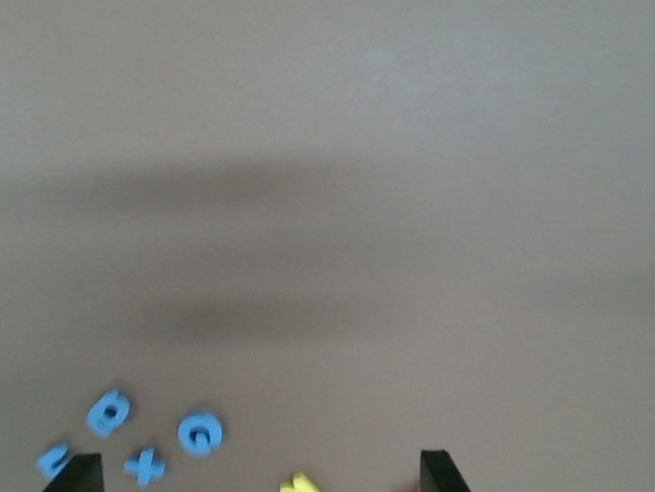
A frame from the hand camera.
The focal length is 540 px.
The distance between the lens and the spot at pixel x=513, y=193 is 361 mm.
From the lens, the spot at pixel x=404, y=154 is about 355 mm away.
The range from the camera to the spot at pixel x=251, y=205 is 361 mm.
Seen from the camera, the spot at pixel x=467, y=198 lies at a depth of 362 mm.
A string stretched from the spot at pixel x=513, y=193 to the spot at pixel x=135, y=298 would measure 268 mm.
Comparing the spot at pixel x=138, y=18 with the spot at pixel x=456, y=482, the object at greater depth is the spot at pixel x=138, y=18.
